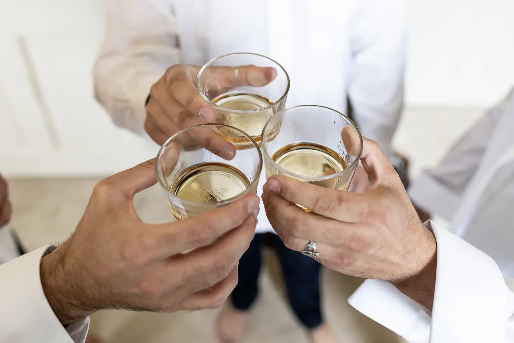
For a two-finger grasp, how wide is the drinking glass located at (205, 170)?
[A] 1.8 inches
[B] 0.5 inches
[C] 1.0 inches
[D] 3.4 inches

[D]

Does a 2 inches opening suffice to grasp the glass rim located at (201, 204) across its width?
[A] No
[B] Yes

[A]

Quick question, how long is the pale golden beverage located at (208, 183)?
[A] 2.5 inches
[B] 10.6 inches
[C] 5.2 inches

[A]

